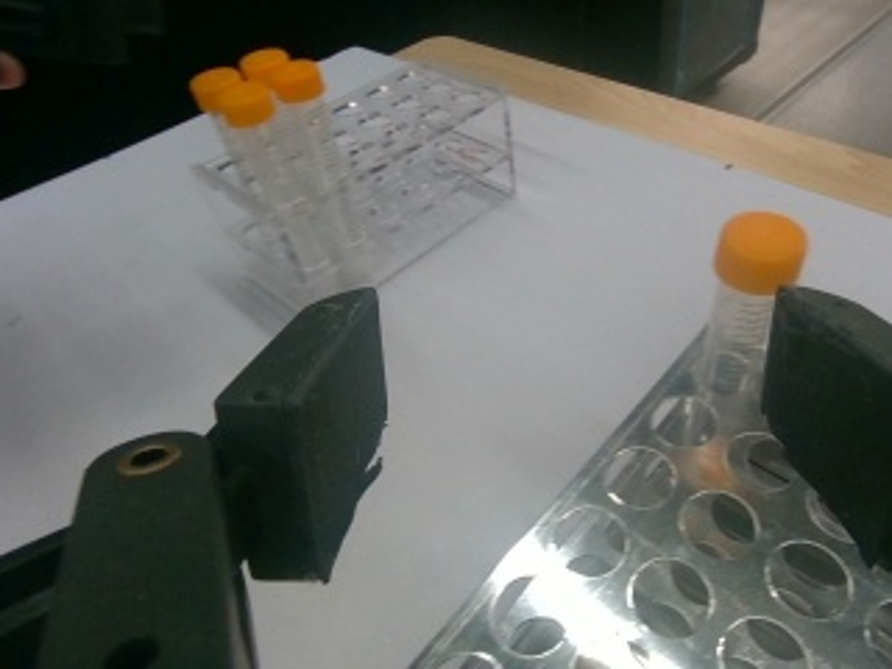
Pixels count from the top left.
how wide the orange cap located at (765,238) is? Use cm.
~2.0 cm.
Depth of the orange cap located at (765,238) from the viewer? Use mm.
~147 mm.
